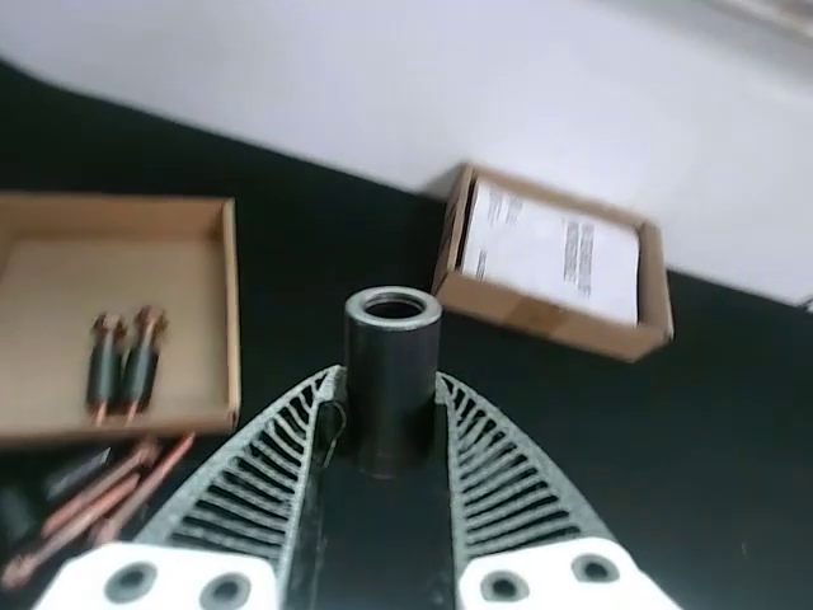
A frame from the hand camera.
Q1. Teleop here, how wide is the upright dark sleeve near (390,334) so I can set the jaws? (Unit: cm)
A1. 1.9

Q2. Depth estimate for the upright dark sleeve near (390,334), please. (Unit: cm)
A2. 11.5

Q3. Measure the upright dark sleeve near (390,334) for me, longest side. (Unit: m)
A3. 0.042

